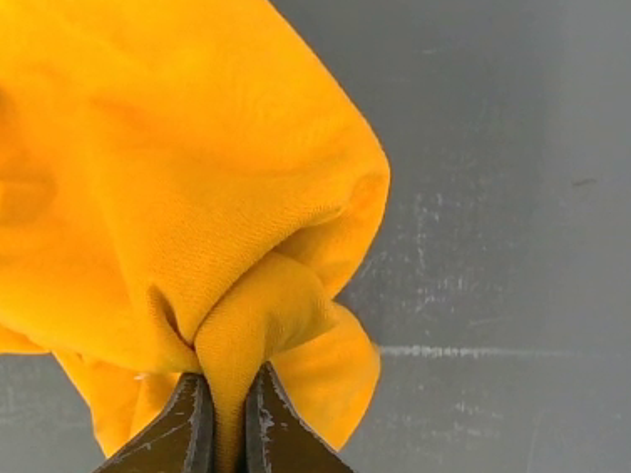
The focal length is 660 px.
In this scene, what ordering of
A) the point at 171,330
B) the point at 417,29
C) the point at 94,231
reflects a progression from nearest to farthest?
the point at 171,330 → the point at 94,231 → the point at 417,29

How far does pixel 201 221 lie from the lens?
0.15 meters

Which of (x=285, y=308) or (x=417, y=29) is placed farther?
(x=417, y=29)

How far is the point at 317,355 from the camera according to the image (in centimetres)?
17.3

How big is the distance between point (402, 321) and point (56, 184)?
14.1 centimetres

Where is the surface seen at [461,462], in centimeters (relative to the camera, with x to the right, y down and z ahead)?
(5.8, 9.1, 26.5)

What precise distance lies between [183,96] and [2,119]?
57 millimetres

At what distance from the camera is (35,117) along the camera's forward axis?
7.23 inches

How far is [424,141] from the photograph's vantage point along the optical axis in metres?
0.25

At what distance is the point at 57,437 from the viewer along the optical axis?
0.26 metres

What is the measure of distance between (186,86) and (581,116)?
15.3cm

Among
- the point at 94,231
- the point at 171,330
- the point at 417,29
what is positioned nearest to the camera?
the point at 171,330

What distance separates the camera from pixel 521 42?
0.817ft

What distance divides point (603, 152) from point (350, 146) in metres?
0.13

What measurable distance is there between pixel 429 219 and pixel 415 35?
2.64 inches

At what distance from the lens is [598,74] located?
0.25 m

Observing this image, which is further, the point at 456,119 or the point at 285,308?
the point at 456,119

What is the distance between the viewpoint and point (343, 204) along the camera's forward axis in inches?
6.46

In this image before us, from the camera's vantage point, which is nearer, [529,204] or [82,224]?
[82,224]

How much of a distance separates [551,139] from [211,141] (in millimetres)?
141

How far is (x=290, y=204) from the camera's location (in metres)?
0.15

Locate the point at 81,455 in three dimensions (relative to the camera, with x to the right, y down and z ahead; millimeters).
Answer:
(-97, 91, 258)

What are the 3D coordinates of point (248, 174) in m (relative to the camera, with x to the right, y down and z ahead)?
(-0.017, -0.015, 0.163)
